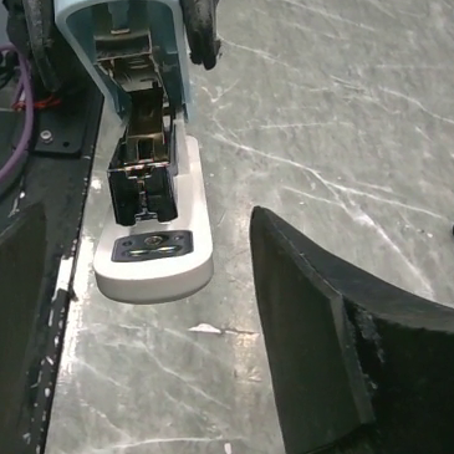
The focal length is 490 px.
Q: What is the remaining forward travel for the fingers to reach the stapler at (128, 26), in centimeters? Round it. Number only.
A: 1
